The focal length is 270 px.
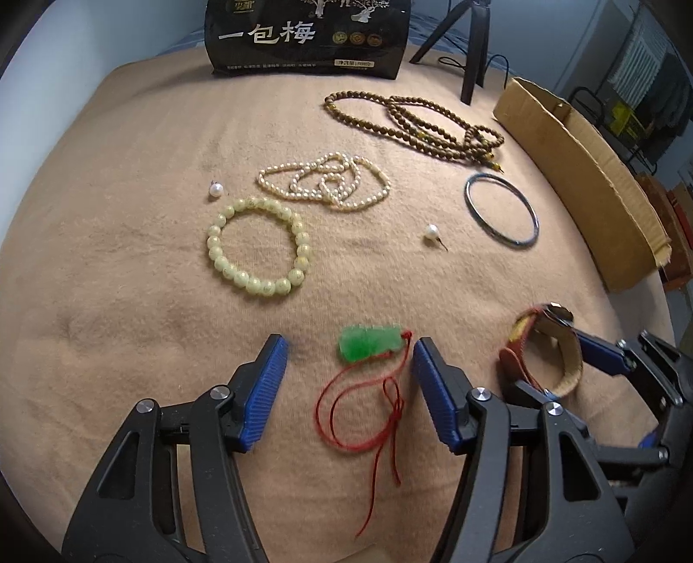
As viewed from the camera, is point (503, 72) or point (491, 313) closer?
point (491, 313)

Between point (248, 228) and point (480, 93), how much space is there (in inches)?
15.77

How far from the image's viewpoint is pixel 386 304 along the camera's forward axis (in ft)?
0.44

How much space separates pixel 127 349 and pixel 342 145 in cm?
19.8

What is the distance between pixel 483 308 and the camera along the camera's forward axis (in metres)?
0.14

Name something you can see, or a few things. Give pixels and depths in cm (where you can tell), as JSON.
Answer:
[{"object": "tan blanket", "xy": [130, 282], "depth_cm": 12.0}, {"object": "pale bead bracelet", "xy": [259, 246]}, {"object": "pearl necklace", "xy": [325, 180]}, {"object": "green pendant", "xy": [369, 342], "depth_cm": 12.4}, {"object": "metal bangle", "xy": [503, 210]}]

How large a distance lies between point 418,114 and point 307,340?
0.23 metres

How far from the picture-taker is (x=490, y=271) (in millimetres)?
151

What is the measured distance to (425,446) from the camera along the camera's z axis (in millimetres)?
105

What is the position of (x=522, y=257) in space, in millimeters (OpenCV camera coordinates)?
(125, -12, 161)

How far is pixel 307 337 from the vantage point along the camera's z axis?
0.12m

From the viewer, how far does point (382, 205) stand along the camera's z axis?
0.16 m

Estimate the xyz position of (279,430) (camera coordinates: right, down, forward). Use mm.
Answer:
(-31, 71, 103)

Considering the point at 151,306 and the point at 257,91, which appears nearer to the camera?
the point at 151,306

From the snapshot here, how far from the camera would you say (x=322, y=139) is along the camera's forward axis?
18.7 centimetres

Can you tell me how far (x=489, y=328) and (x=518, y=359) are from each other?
27mm

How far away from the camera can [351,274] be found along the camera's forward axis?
0.14 m

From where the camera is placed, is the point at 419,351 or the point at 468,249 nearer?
the point at 419,351
